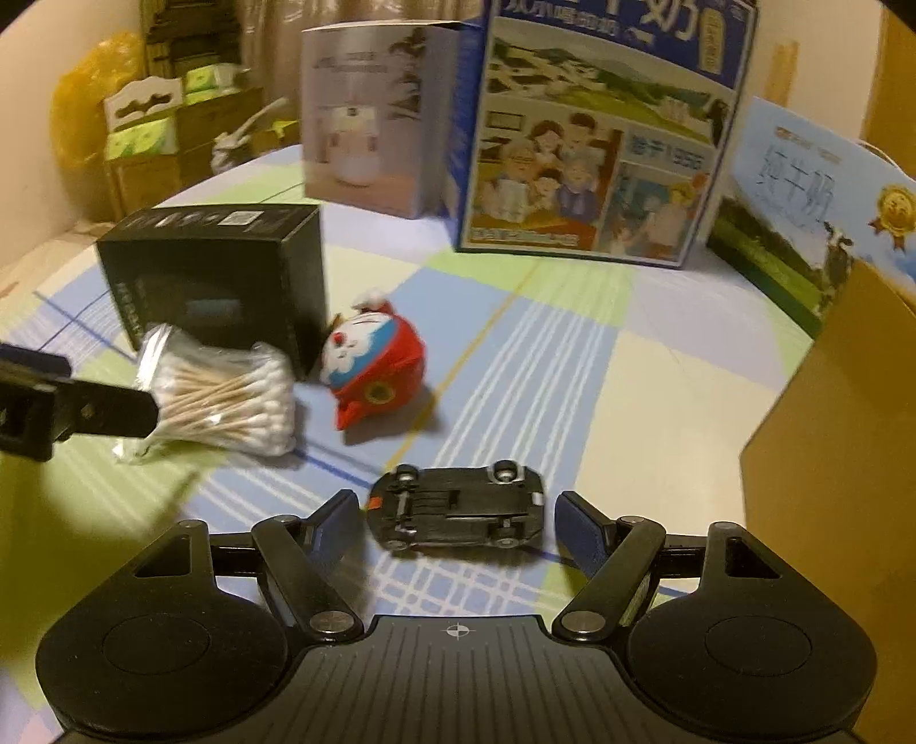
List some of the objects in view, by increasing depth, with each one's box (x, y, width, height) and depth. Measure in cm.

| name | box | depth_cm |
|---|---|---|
| black toy car | [367, 460, 177, 91] | 13.5 |
| cotton swab pack | [116, 325, 179, 135] | 16.7 |
| red figurine toy | [321, 292, 104, 138] | 16.7 |
| black box | [97, 204, 230, 174] | 16.8 |
| blue milk carton box | [445, 0, 312, 266] | 25.7 |
| white humidifier box | [327, 106, 54, 81] | 33.7 |
| brown cardboard box | [171, 88, 92, 63] | 78.1 |
| brown cardboard box | [105, 144, 107, 76] | 81.3 |
| brown cardboard box | [251, 121, 50, 36] | 83.1 |

